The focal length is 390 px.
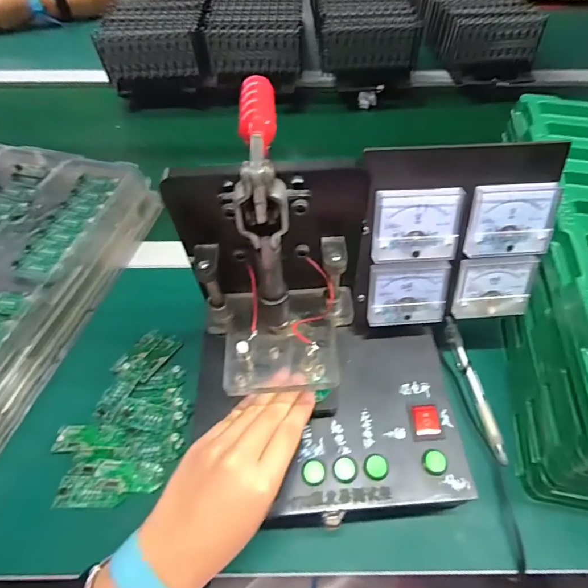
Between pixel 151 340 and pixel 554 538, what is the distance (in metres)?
0.622

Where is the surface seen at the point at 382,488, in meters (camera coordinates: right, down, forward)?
(0.067, 0.144, 0.302)

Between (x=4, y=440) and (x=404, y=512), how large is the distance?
1.180 feet

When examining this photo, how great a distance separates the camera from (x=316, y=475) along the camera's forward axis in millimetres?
308

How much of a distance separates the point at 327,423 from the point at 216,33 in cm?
65.1

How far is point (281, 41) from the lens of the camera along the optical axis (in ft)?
2.133

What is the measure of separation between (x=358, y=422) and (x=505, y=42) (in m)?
0.738

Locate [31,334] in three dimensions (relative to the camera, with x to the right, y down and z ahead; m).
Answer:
(-0.250, 0.038, 0.396)

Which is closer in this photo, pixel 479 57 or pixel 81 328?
pixel 81 328

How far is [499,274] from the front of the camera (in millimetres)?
328

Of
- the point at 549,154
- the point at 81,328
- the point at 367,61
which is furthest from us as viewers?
the point at 367,61

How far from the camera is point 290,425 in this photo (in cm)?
28.7

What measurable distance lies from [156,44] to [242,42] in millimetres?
144

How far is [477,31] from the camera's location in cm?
65.0

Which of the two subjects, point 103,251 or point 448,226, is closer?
point 448,226

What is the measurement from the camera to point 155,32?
0.643m

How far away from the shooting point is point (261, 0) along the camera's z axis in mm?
704

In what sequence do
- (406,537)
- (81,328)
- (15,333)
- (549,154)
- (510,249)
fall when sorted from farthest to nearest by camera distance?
(81,328) → (15,333) → (406,537) → (510,249) → (549,154)

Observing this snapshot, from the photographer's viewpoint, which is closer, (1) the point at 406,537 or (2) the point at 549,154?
(2) the point at 549,154

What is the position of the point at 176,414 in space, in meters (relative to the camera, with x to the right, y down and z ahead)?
(-0.109, 0.112, 0.385)

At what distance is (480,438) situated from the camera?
1.201ft

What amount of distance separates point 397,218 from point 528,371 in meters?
0.195

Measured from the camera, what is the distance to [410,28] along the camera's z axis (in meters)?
0.632
